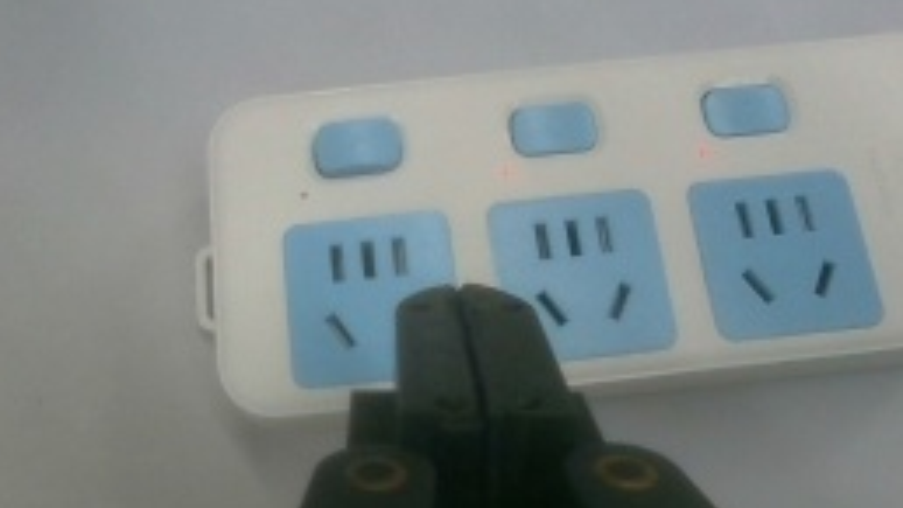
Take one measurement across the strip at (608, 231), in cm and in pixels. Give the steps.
Real size ≈ 6.9 cm
Edge pixels: (592, 65), (624, 379)
Apparent size = √((624 − 592)² + (379 − 65)²) = 316 px
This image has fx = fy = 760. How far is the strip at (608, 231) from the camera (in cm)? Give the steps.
Depth = focal length × real size / apparent size = 760 × 6.9 / 316 = 16.6 cm
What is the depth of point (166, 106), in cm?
19.9
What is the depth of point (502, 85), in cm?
16.7
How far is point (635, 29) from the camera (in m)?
0.20
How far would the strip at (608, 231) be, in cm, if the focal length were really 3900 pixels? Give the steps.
Depth = focal length × real size / apparent size = 3900 × 6.9 / 316 = 85.2 cm
